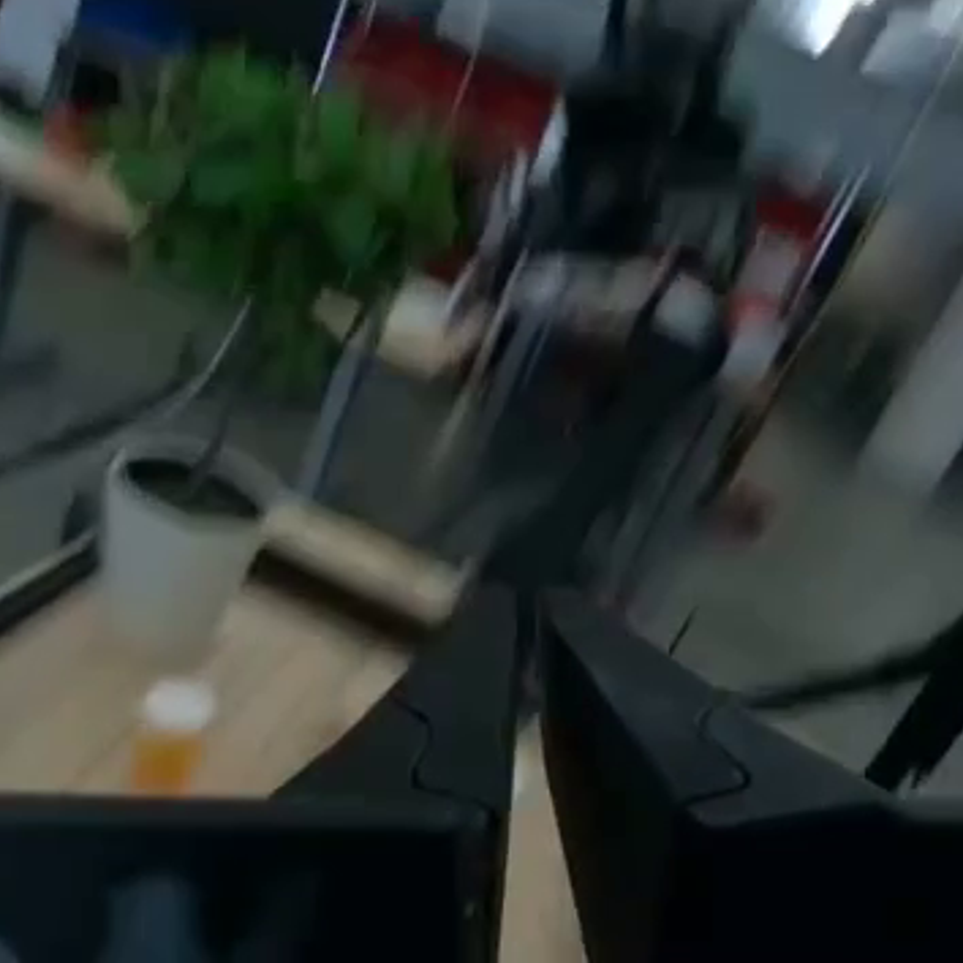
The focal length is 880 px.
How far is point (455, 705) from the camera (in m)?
0.073
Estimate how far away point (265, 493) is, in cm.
73.2
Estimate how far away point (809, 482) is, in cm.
429.4
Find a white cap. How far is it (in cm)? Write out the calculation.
Pixel: (183, 700)
Edges: (142, 702), (213, 708)
Apparent size = √((213 - 142)² + (708 - 702)²) = 71 px
True size ≈ 4.5 cm
Distance = focal length × true size / apparent size = 880 × 4.5 / 71 = 55.8 cm
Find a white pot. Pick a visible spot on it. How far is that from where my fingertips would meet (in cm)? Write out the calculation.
Where the fingertips would meet: at (539, 635), depth ≈ 11.0 cm
White pot: at (175, 553), depth ≈ 66.8 cm
Ahead = object depth - fingertip depth = 66.8 - 11.0 = 55.8 cm
Right of the fingertips ≈ -22.4 cm
Down from the fingertips ≈ 3.6 cm
Distance = √(ahead² + right² + down²) = √(55.8² + (-22.4)² + 3.6²) = 60.2 cm
